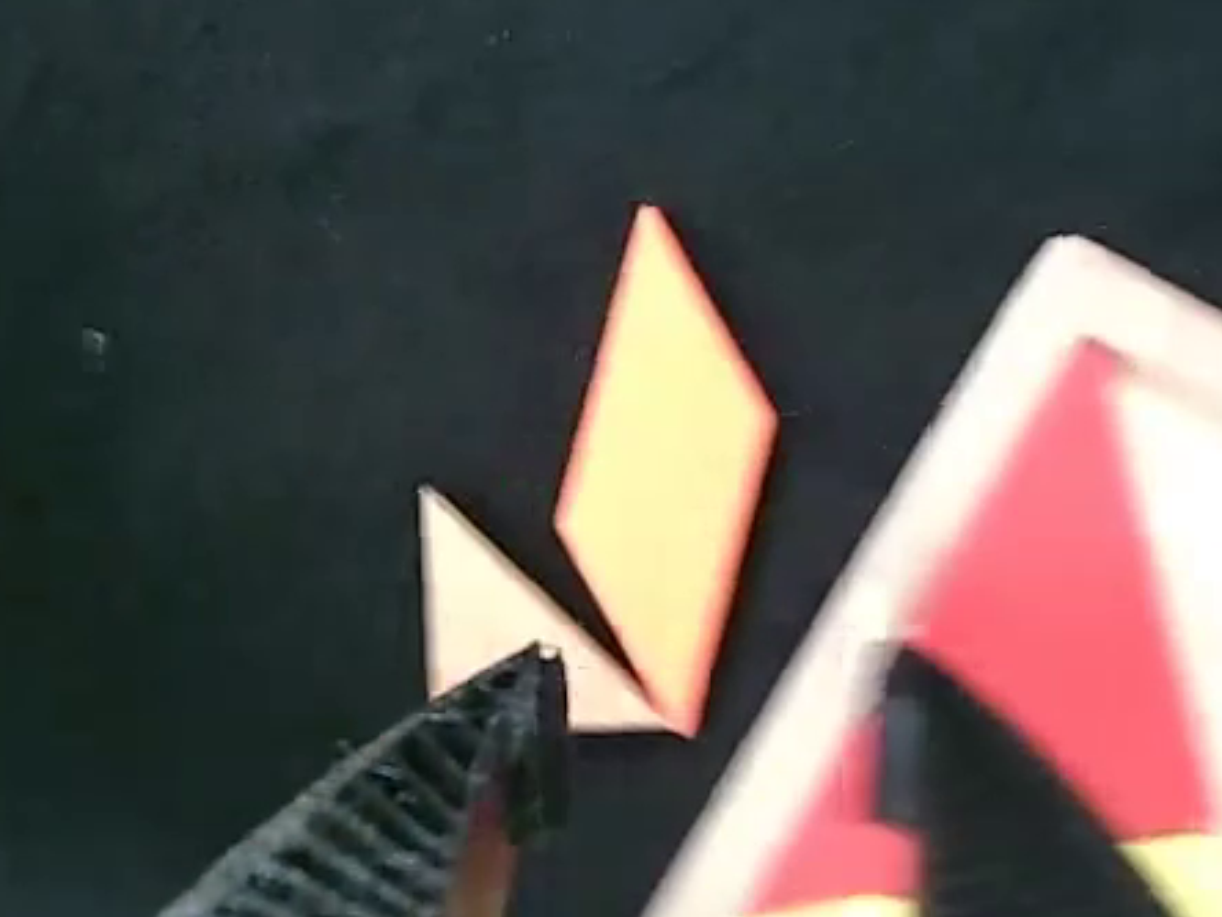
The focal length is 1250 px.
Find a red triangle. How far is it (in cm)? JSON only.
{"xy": [1041, 607], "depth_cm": 18.8}
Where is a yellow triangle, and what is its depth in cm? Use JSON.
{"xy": [485, 607], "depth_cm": 19.6}
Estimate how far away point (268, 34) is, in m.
0.196
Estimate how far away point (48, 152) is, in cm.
20.0
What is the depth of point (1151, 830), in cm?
18.9
